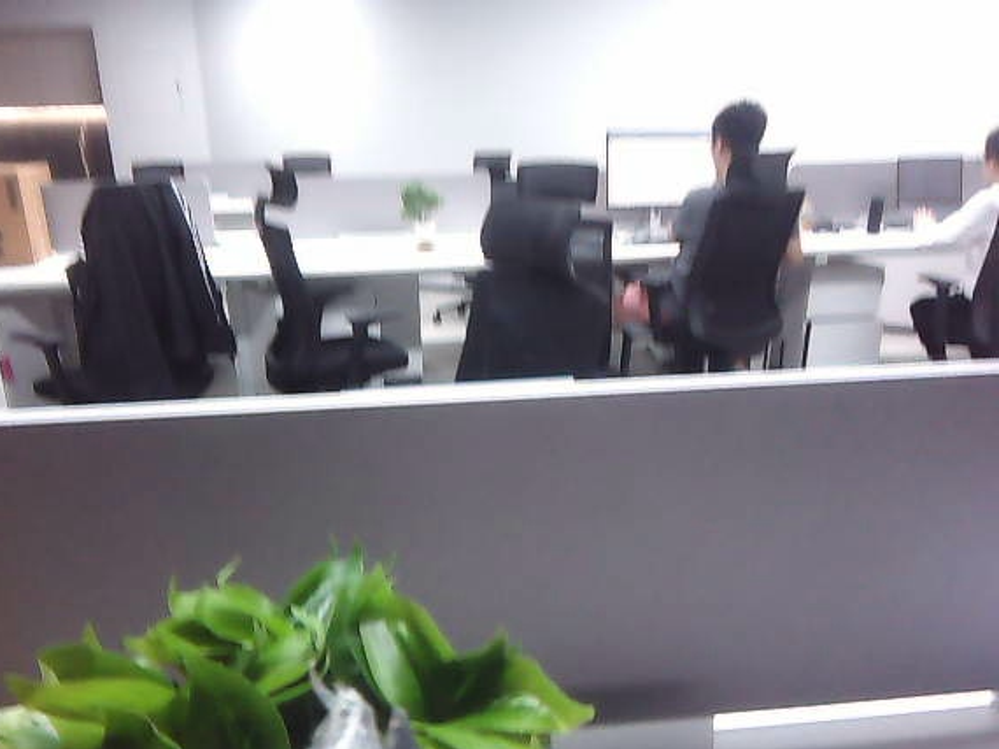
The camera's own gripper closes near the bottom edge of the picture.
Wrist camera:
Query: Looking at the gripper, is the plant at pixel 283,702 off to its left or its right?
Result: Pretty sure it's left.
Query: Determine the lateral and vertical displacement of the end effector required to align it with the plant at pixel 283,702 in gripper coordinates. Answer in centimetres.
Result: Go 7 cm left and 20 cm down.
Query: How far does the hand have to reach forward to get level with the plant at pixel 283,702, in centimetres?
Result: 18 cm more.
